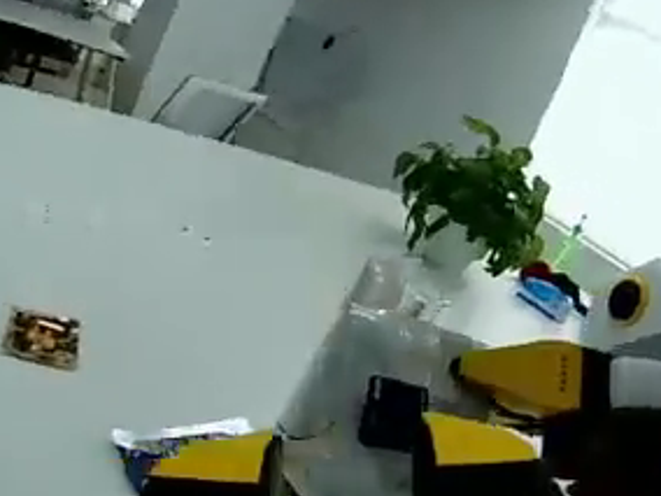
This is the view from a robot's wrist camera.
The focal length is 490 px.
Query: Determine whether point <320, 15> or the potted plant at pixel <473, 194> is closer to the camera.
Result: The potted plant at pixel <473, 194>.
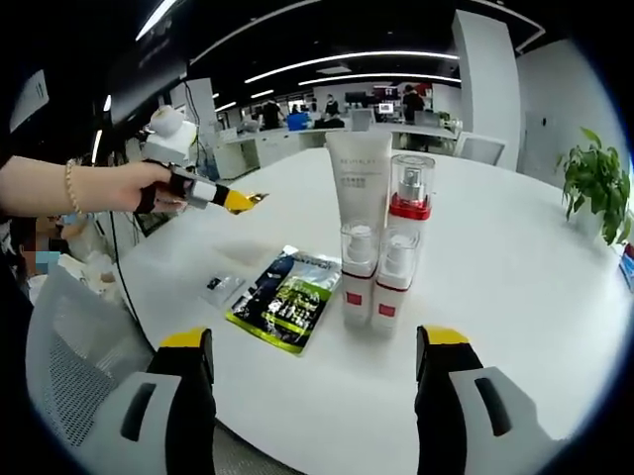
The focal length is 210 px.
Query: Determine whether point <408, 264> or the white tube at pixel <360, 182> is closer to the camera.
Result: Point <408, 264>.
